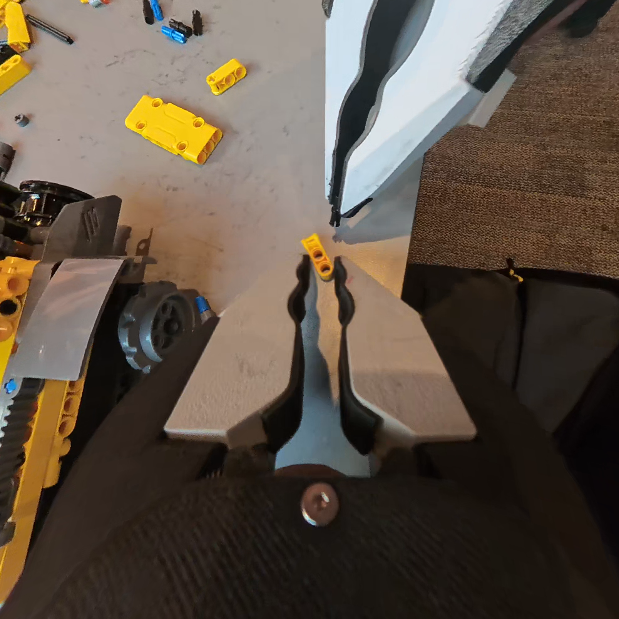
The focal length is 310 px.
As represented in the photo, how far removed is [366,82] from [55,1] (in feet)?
0.91

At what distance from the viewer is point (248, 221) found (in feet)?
0.54

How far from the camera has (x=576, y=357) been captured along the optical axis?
0.21m

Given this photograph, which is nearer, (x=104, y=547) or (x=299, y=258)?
(x=104, y=547)

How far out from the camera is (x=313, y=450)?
143 millimetres

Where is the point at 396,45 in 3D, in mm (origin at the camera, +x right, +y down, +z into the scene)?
(31, -95, 103)

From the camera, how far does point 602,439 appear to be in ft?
0.59

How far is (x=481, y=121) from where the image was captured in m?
0.12

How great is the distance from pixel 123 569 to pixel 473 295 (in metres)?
0.28

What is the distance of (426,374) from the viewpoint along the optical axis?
0.252ft

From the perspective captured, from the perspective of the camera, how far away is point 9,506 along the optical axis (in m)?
0.11

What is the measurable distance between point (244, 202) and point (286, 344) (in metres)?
0.11

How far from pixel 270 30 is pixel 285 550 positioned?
250 millimetres

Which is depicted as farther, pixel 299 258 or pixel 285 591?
pixel 299 258

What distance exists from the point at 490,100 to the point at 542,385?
0.622 ft

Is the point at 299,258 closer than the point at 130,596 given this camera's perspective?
No

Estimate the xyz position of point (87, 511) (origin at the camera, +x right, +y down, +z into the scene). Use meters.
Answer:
(-0.037, 0.034, 0.057)

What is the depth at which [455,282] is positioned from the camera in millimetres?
288

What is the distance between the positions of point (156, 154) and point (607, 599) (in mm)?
233

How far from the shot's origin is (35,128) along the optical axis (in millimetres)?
202

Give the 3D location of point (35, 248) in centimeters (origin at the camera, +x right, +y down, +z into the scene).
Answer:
(-10.8, -2.5, 12.7)
